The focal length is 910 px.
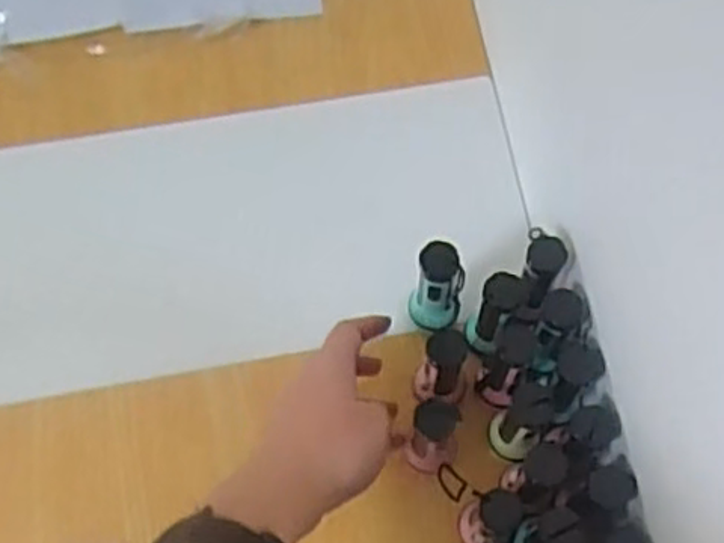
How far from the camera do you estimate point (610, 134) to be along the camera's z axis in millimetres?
569

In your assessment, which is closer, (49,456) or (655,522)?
(655,522)

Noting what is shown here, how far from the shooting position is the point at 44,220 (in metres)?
0.78

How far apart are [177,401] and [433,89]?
1.020 ft

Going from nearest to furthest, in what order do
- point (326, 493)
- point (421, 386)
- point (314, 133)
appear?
point (326, 493) → point (421, 386) → point (314, 133)

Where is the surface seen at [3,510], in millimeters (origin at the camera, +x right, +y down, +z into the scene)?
(-243, 163, 642)

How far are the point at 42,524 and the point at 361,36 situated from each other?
446 mm

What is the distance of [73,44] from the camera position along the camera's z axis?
786 mm

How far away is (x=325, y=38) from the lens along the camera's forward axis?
0.77 metres

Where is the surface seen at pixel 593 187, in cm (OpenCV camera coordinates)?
(14.8, -5.4, 57.7)

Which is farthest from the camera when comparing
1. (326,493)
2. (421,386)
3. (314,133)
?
(314,133)

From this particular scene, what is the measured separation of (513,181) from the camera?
27.93 inches

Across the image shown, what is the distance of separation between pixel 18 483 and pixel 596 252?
420 millimetres

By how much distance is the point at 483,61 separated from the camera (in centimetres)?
74.5

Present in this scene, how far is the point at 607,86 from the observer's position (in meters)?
0.58

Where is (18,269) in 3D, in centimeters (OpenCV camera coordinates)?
(-28.4, -0.2, 78.7)

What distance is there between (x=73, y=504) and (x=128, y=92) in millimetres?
332

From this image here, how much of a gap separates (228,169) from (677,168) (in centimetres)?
38.8

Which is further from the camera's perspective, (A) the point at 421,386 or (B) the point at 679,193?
(A) the point at 421,386

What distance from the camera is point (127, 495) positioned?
0.64m

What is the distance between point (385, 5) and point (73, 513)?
18.44 inches

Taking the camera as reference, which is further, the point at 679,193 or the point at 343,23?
the point at 343,23

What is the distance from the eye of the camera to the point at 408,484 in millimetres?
606
